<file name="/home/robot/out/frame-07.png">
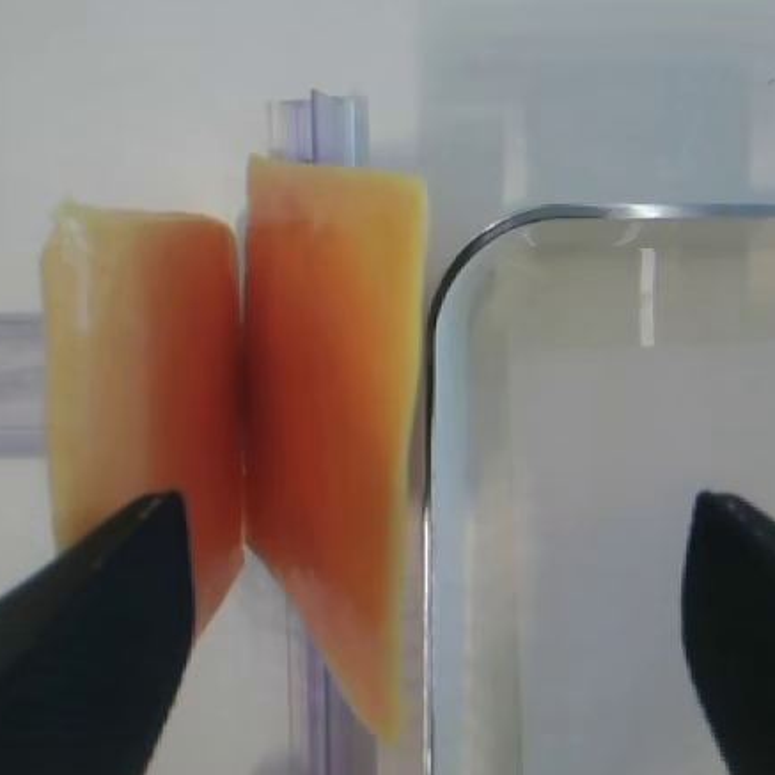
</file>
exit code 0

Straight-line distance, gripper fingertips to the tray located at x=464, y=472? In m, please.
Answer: 0.095
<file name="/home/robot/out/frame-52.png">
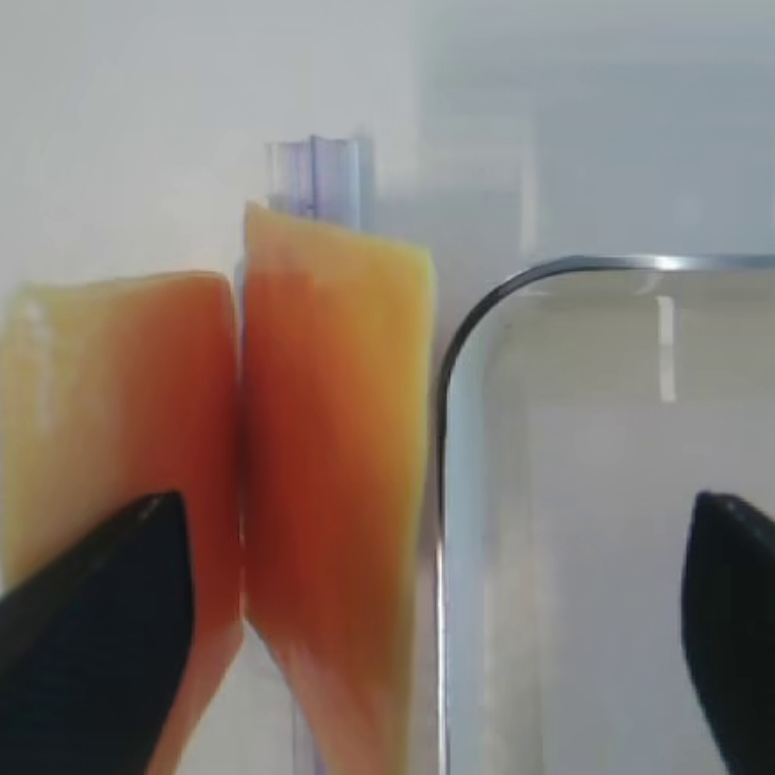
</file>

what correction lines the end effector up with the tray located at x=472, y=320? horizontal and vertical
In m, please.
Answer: 0.009 right; 0.002 up
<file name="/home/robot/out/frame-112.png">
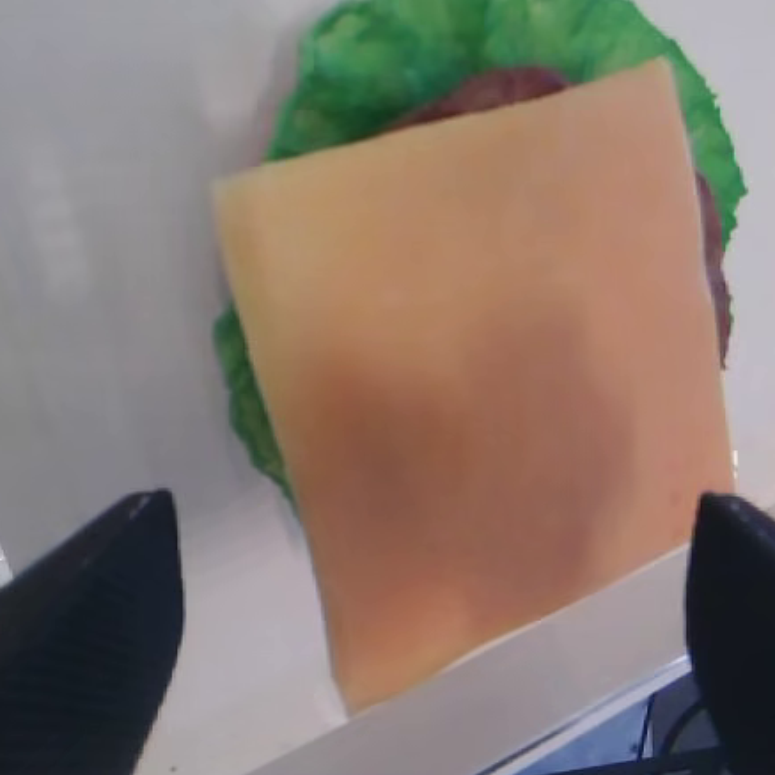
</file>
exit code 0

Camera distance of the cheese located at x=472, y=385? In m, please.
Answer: 0.138
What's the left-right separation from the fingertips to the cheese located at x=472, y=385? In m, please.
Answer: 0.006 right
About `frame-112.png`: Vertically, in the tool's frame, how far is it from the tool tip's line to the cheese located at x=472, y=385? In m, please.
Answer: 0.011 up
